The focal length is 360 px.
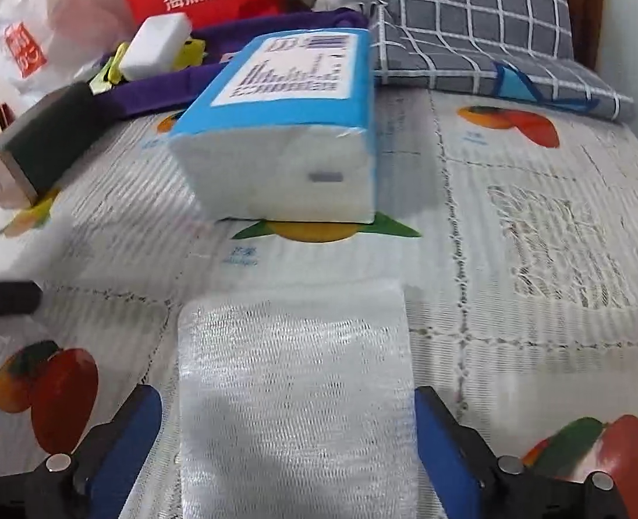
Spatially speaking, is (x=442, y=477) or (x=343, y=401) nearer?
(x=442, y=477)

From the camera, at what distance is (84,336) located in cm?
14.4

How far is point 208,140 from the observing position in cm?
14.4

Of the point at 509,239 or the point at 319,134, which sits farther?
the point at 509,239

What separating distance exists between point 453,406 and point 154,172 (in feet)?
0.761

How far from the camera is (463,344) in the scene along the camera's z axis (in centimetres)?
12.7

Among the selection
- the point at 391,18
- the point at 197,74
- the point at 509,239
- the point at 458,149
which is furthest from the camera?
the point at 391,18

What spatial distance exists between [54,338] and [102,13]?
54.6cm

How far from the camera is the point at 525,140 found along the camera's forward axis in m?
0.216

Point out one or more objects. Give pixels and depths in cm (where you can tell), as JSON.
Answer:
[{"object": "folded white mesh cloth", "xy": [297, 434]}, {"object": "table", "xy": [567, 306], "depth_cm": 13.2}, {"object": "blue tissue pack", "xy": [276, 131], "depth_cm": 13.8}]

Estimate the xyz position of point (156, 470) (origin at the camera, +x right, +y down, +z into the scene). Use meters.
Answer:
(-0.058, 0.076, 0.105)

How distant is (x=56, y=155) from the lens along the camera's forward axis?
248 millimetres

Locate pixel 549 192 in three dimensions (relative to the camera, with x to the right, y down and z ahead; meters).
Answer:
(0.138, -0.043, 0.181)

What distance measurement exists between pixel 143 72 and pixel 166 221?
0.702ft

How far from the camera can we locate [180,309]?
0.150 m

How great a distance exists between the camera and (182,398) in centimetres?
12.3

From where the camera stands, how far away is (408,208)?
177 mm

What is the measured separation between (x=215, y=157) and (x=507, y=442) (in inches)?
6.45
